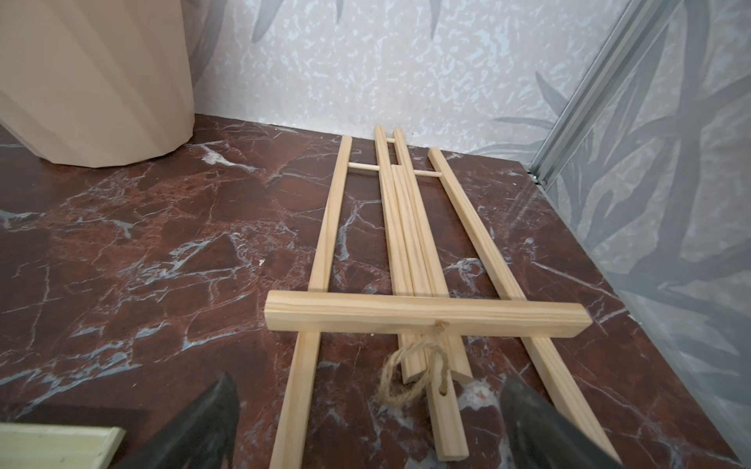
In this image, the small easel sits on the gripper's left.
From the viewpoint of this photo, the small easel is 163 mm away.
